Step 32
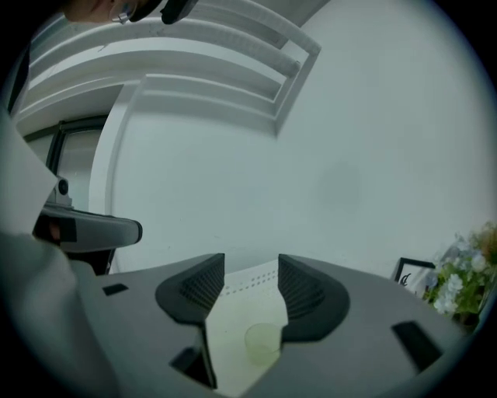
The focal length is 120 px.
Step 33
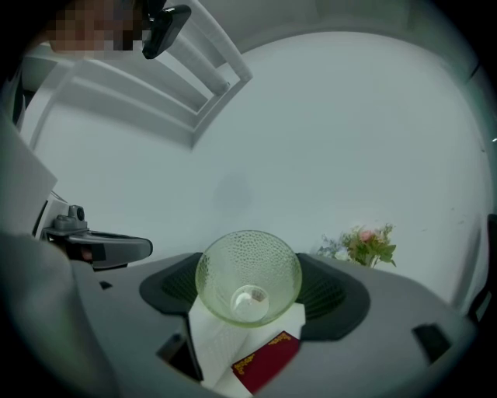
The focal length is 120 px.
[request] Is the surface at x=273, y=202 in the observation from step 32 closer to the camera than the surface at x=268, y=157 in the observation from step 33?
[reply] no
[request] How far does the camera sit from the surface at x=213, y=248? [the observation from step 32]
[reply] ~563 millimeters
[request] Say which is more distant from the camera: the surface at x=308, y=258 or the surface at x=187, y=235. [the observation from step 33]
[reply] the surface at x=187, y=235
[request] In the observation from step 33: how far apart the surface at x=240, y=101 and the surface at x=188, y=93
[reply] ~465 millimeters
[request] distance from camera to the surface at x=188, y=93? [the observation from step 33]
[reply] ~682 millimeters
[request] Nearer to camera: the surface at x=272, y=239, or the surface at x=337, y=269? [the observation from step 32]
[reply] the surface at x=337, y=269
